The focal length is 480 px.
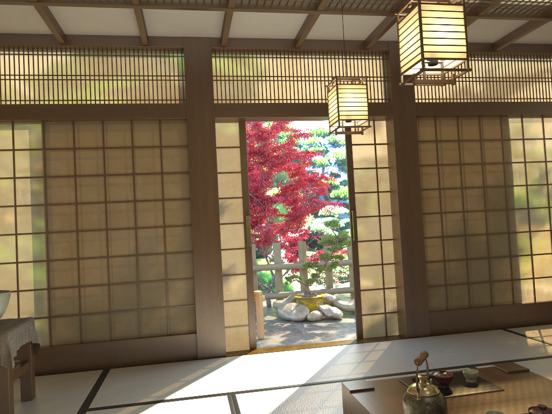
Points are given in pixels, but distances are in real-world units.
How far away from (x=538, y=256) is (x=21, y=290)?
5159 mm

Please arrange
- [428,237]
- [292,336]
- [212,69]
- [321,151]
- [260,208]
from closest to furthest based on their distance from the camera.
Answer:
[212,69] → [428,237] → [292,336] → [260,208] → [321,151]

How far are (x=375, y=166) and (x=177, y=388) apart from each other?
2.88 meters

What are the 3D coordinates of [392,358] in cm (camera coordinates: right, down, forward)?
(99, 129, 405)

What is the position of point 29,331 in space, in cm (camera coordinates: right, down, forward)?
(-178, 90, 346)

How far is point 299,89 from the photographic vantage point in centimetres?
475

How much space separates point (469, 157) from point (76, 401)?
4.28 m

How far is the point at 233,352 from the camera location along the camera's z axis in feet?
14.9

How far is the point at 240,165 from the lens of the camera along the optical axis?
15.5 ft

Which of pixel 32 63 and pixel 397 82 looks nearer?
pixel 32 63

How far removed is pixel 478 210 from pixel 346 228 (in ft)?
20.4

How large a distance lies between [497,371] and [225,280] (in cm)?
268

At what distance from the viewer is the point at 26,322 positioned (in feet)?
11.2

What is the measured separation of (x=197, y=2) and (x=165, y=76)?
0.99m

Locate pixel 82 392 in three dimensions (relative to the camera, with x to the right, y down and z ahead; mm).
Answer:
(-1453, 1396, 3595)

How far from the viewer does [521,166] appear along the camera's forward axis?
5159 mm

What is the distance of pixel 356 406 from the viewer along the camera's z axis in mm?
2263

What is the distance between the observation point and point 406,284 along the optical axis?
4761 mm

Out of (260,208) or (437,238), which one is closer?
(437,238)

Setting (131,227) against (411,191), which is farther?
(411,191)

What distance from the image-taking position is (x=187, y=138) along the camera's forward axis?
14.9ft

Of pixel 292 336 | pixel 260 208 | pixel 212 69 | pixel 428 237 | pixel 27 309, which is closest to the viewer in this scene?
pixel 27 309

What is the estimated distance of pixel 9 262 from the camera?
421 cm
